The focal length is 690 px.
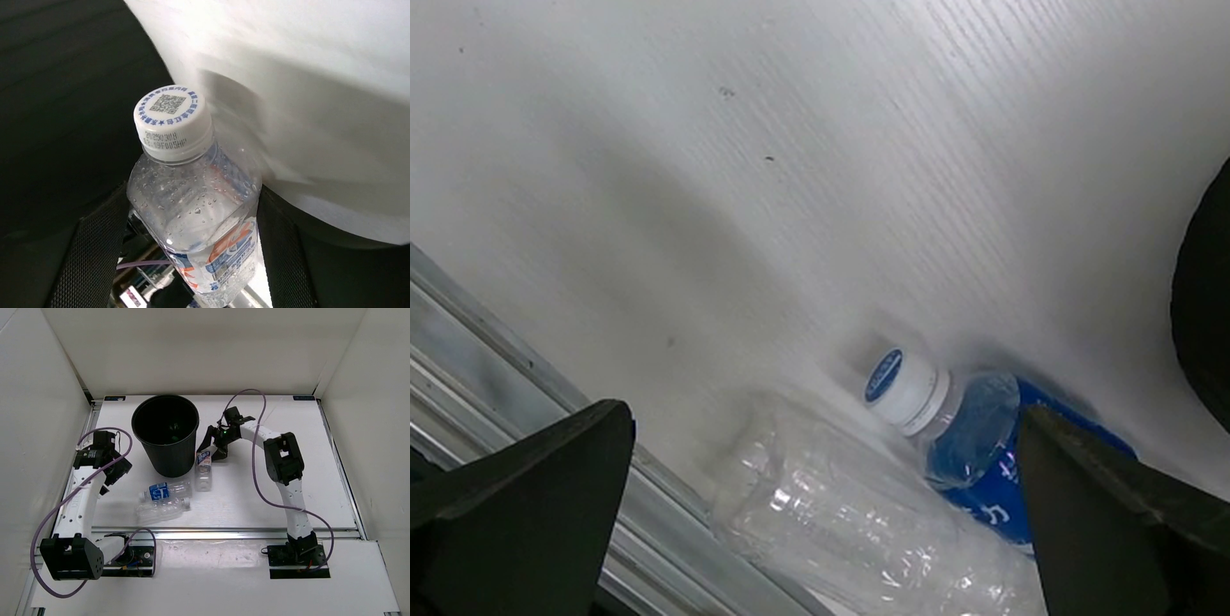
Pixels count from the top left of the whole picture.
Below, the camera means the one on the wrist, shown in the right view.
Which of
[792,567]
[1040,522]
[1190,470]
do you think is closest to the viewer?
[1040,522]

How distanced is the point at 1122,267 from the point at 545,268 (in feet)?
0.79

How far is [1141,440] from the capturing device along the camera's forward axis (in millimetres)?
324

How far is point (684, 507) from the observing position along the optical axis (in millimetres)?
327

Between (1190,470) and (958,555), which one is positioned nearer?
(958,555)

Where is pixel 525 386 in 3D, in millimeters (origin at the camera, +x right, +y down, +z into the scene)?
(-127, 34, 302)

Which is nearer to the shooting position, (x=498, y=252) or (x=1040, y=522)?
(x=1040, y=522)

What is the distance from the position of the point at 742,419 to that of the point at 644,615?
5.00 inches

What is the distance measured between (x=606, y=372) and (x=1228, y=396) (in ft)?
0.84

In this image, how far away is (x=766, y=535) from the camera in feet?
0.88

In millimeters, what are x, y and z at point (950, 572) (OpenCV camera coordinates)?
(55, 112, 287)

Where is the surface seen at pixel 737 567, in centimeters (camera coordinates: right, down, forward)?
(-4.1, 13.0, 34.2)

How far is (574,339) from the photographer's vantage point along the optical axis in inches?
11.61

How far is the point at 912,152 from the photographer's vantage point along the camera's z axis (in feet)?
0.90

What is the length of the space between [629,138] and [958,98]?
0.13 m

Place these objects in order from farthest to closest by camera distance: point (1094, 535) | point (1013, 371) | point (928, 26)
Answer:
point (1013, 371) > point (928, 26) > point (1094, 535)

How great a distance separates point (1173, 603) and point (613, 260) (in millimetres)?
248

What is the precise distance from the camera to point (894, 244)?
0.936ft

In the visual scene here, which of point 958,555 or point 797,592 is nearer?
point 958,555

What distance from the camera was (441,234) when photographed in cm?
27.8

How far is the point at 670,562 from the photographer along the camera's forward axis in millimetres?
339

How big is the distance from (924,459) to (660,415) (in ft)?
0.39

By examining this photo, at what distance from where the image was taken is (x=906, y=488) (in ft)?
0.98
